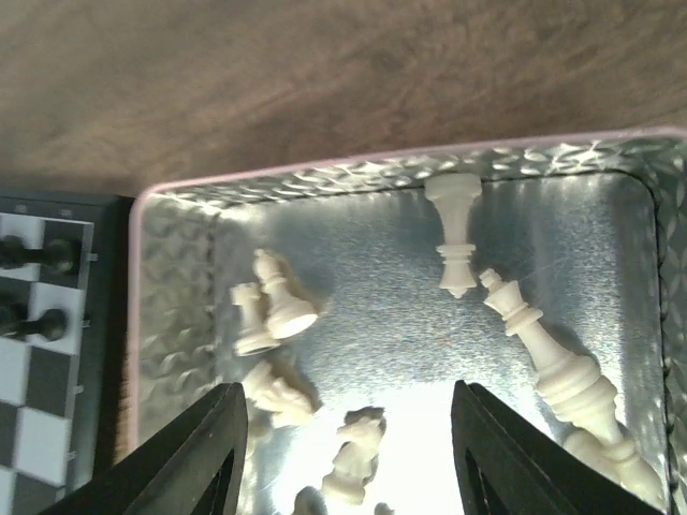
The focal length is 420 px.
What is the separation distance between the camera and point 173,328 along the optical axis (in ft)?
0.534

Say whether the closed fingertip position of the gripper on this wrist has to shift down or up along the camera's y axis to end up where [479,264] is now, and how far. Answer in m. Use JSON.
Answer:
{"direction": "up", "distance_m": 0.032}

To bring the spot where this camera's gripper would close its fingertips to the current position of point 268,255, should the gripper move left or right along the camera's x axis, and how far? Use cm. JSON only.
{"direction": "left", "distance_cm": 3.2}

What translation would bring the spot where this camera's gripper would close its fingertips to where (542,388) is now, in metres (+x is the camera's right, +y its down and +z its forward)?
(0.062, 0.007, 0.035)

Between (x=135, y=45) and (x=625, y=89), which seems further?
(x=135, y=45)

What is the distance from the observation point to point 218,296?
189mm

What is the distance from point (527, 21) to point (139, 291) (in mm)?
171

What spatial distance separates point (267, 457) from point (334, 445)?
0.104ft

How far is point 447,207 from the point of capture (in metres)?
0.144

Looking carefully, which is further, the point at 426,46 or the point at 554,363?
the point at 426,46

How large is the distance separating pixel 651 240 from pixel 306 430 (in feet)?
0.470

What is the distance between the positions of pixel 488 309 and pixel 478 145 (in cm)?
6.4

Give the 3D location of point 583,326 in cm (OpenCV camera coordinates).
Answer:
(8.1, 2.3, 14.0)

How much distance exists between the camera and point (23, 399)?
209 millimetres

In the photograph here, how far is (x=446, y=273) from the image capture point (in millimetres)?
144

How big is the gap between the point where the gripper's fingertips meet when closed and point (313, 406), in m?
0.082

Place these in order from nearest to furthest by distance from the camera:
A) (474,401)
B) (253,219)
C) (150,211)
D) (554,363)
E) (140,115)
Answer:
(474,401) → (554,363) → (150,211) → (253,219) → (140,115)

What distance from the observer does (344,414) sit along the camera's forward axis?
6.57 inches

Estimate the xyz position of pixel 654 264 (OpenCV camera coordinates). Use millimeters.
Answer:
(101, 2, 133)

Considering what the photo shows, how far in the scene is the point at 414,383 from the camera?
0.158 m

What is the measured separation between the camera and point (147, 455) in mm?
62

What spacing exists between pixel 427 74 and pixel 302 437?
0.155 meters

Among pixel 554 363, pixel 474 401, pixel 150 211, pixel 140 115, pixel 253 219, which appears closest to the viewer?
pixel 474 401

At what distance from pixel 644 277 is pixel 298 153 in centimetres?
13.6

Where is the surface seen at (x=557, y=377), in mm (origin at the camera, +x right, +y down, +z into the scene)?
(67, 37, 128)

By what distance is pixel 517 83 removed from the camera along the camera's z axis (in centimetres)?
15.3

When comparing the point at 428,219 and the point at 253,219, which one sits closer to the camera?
the point at 428,219
